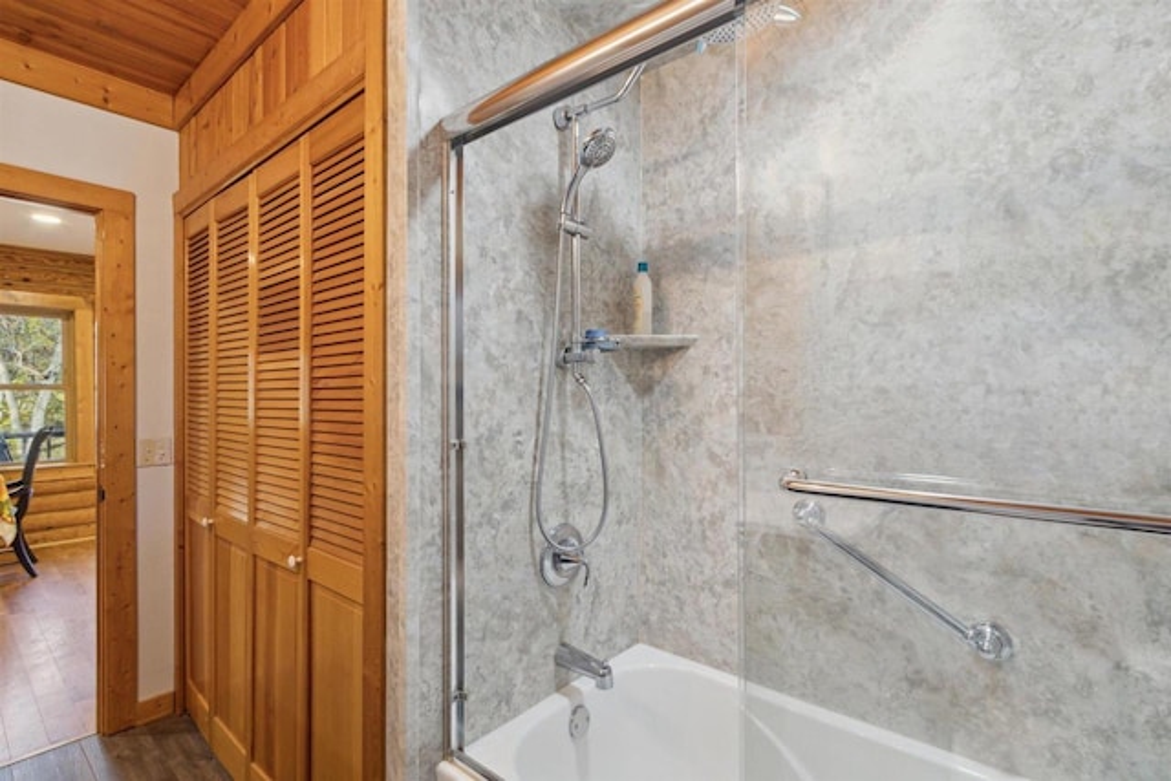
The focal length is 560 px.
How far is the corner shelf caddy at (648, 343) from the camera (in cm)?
170.4
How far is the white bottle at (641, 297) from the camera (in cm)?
183.1
